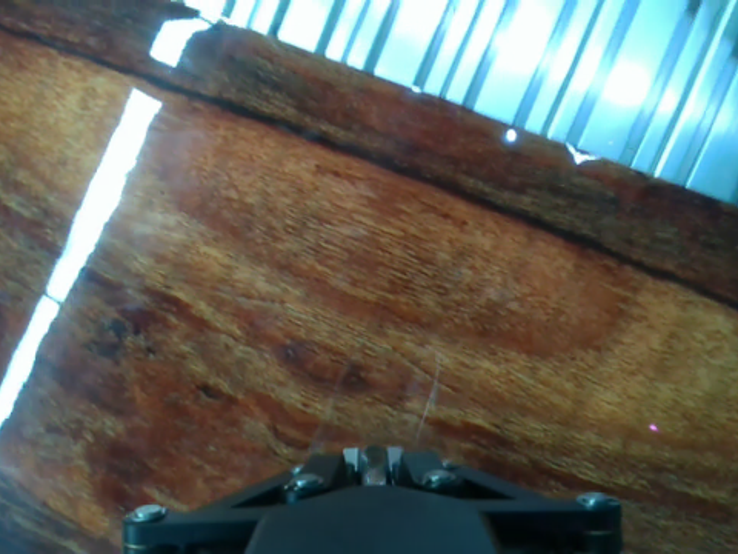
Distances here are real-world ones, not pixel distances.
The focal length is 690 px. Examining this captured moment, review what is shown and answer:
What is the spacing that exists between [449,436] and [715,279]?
0.213 meters

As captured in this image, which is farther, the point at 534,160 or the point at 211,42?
the point at 211,42

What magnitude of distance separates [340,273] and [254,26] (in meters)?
0.196

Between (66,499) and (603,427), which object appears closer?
(603,427)

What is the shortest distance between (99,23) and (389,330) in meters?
0.326

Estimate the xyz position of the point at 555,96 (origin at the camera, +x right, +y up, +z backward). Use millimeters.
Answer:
(133, 128, -490)

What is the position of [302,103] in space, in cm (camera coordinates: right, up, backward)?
(-5.0, 12.9, -51.7)

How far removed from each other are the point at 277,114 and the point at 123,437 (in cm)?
27.3

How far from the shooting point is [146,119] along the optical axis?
0.536 m

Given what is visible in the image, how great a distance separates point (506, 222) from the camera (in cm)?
49.4

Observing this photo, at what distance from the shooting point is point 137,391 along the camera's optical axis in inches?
21.20

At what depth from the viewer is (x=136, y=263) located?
0.538 m

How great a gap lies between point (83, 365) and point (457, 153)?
32.9cm

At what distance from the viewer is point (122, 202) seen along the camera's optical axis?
540 mm

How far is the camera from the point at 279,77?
1.705 feet

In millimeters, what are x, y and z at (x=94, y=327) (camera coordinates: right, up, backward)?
(-212, -39, -544)

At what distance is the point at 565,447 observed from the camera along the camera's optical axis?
48.7cm

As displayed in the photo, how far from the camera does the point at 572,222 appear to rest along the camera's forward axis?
0.486 metres

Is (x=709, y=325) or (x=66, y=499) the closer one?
(x=709, y=325)

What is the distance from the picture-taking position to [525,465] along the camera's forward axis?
1.614 ft

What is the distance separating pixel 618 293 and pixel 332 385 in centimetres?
21.4
